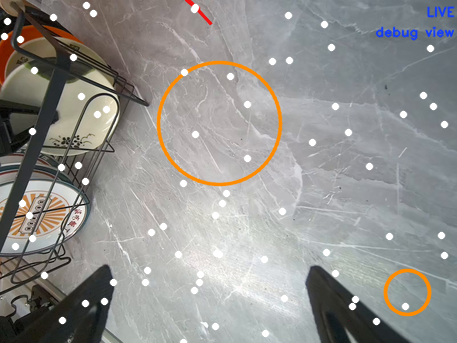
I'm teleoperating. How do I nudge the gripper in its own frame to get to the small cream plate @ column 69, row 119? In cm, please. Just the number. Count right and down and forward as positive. (-23.6, -0.8, 26.2)
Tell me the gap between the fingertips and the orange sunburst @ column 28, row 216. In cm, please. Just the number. 44.3
